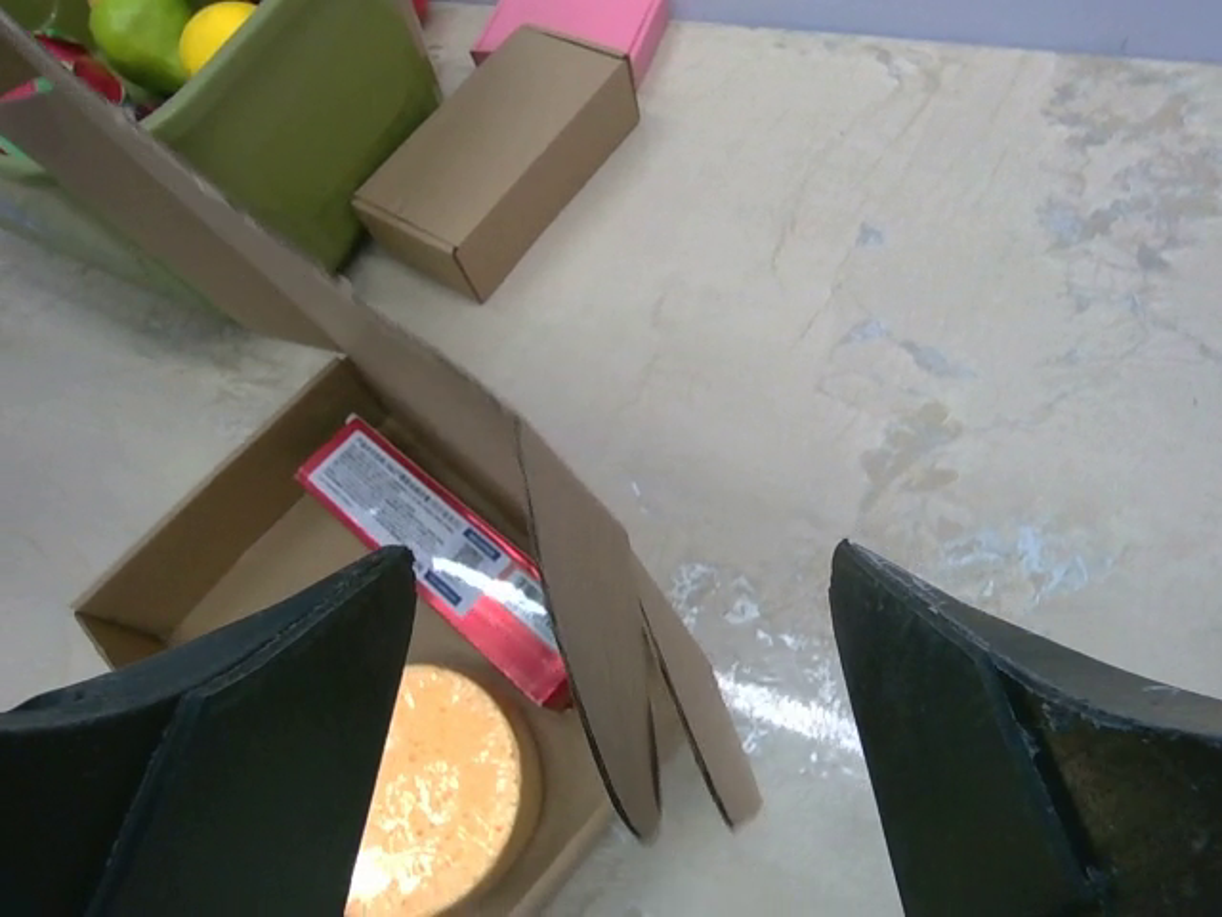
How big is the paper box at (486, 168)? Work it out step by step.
Physical size: about 18.7 cm
Edge pixels: (407, 262), (592, 46)
Size in the image = sqrt((592 - 407)^2 + (262 - 46)^2) = 284 px
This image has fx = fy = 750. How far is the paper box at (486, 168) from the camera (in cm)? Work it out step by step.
Distance = focal length * physical size / size in the image = 750 * 18.7 / 284 = 49.4 cm
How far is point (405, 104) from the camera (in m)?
0.478
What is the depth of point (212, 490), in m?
0.385
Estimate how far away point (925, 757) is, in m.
0.103
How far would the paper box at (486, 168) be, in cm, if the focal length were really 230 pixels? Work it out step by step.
Distance = focal length * physical size / size in the image = 230 * 18.7 / 284 = 15.1 cm
